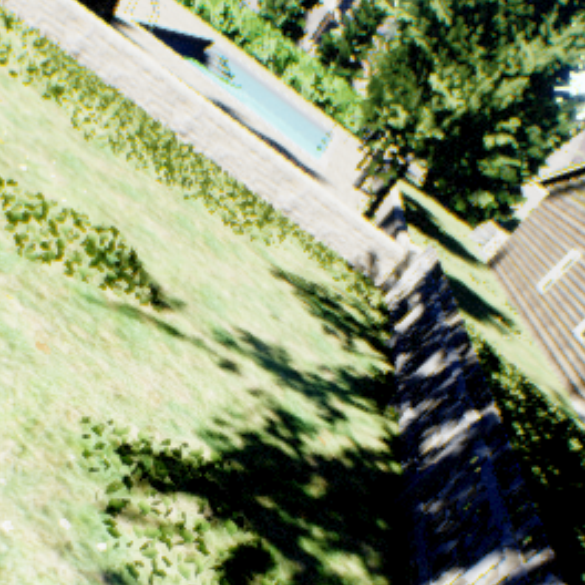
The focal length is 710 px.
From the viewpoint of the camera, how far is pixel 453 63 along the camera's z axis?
15366 mm

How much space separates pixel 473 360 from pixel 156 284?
141 inches

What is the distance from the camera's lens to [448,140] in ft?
49.4

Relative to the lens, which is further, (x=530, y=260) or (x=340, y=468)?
(x=530, y=260)

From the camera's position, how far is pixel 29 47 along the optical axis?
13.2 meters

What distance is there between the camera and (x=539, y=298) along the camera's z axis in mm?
25069

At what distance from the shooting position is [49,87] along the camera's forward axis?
1180 centimetres

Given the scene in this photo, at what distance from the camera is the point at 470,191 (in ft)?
144

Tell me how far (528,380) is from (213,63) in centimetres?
2590

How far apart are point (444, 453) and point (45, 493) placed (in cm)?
412

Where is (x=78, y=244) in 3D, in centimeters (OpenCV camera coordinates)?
(-224, -46, 740)

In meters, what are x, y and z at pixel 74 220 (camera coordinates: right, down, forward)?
(-2.38, -0.74, 7.76)

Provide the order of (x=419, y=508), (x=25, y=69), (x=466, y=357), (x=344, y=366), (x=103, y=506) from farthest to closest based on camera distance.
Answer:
(x=25, y=69), (x=344, y=366), (x=466, y=357), (x=419, y=508), (x=103, y=506)

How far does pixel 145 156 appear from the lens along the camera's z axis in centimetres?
1202

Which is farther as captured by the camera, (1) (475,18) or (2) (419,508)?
(1) (475,18)

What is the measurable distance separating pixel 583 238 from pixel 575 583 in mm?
18839

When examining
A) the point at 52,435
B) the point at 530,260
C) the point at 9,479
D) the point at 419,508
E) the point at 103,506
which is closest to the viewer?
the point at 9,479

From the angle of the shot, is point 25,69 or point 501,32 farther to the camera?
point 501,32

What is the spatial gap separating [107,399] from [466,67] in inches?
476

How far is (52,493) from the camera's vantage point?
4014mm

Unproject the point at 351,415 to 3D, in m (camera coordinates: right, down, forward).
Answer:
(0.66, 1.46, 8.28)

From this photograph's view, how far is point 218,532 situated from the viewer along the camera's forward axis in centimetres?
475

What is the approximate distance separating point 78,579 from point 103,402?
183cm
